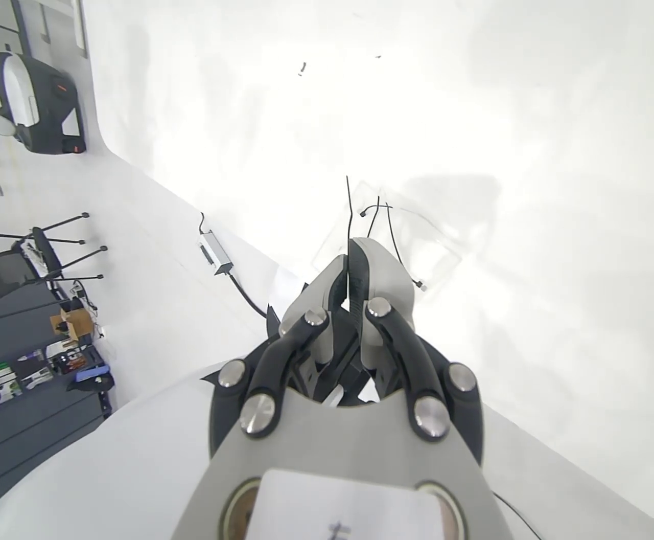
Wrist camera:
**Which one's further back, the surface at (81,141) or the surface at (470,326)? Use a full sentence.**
Out of the surface at (81,141) and the surface at (470,326), the one further from the camera is the surface at (81,141).

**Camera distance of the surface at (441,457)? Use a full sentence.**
The camera is separated from the surface at (441,457) by 0.051 m.

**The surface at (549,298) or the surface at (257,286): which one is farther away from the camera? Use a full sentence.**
Of the surface at (549,298) and the surface at (257,286), the camera is farther from the surface at (257,286).

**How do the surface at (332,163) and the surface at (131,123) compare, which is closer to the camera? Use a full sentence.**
Looking at the surface at (332,163) and the surface at (131,123), the camera sits closer to the surface at (332,163).

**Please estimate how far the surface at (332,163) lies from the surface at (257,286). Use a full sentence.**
The surface at (332,163) and the surface at (257,286) are 1.283 m apart.

